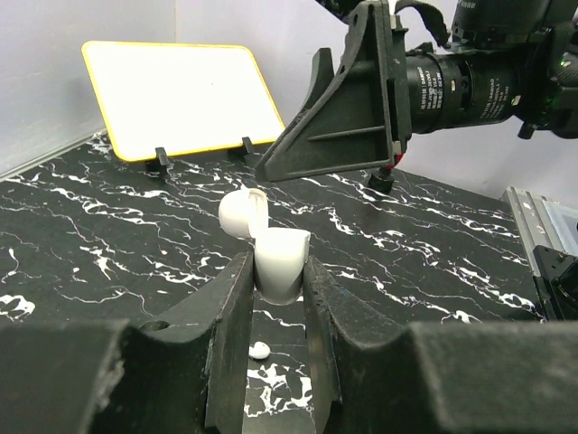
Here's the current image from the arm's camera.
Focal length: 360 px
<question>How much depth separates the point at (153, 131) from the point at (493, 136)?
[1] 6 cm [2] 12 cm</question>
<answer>[2] 12 cm</answer>
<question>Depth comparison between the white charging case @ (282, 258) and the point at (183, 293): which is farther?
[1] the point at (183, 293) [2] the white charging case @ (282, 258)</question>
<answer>[1] the point at (183, 293)</answer>
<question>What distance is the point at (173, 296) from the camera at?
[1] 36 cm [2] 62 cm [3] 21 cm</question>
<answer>[1] 36 cm</answer>
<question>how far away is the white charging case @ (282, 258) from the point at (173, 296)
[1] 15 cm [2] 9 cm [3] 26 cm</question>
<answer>[3] 26 cm</answer>
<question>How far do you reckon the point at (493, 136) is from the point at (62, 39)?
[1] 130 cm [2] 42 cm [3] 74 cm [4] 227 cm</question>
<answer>[3] 74 cm</answer>
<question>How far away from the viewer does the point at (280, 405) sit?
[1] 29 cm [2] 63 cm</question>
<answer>[1] 29 cm</answer>
